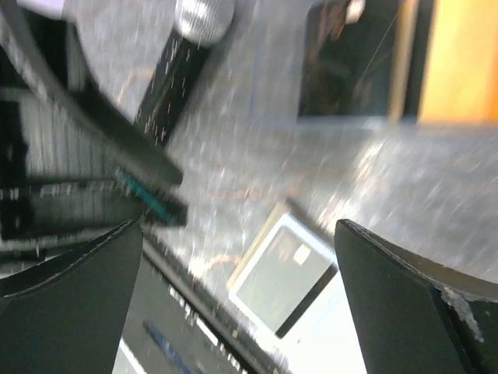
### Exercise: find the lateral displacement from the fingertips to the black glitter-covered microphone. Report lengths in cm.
Left by 3.1cm

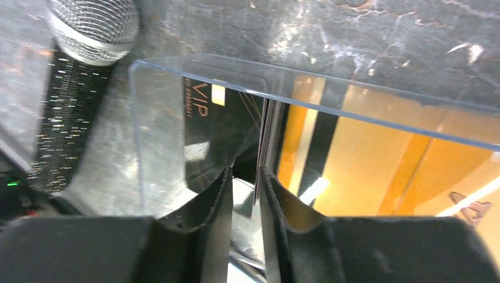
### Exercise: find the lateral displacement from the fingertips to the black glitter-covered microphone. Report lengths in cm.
Left by 8.9cm

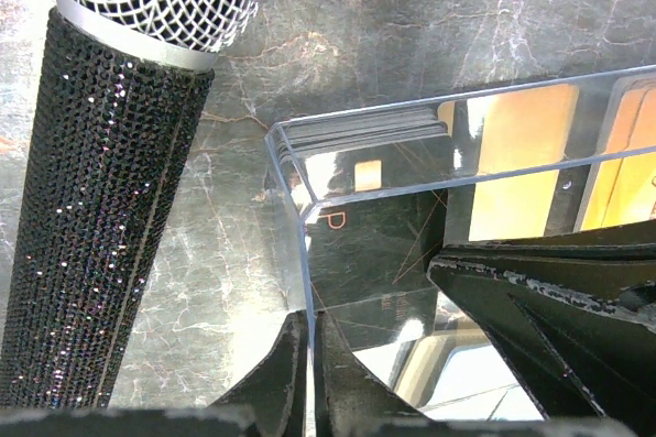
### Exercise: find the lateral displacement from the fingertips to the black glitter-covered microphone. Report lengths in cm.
Left by 3.8cm

